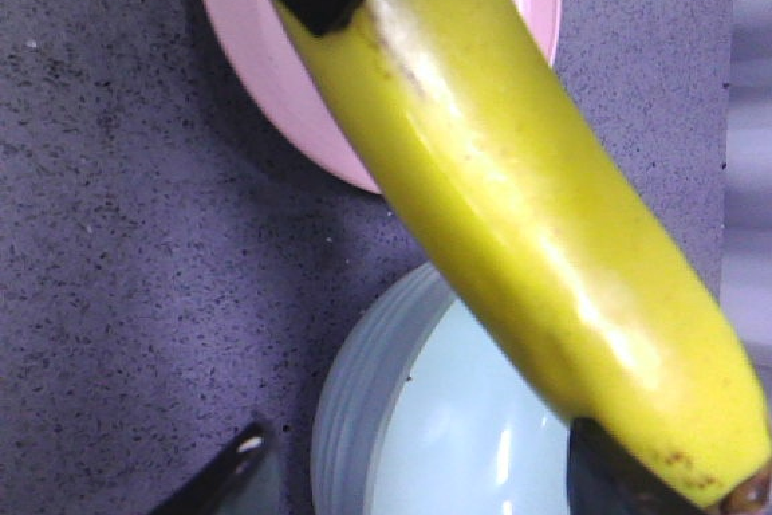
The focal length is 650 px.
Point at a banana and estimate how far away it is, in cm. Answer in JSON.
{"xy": [436, 81], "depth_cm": 11.7}
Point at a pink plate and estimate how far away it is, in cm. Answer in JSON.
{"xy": [266, 63], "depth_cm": 25.6}
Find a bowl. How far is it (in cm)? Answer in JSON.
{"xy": [438, 452], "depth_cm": 34.9}
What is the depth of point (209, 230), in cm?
26.1
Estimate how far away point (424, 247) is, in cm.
13.3
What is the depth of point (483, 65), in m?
0.119
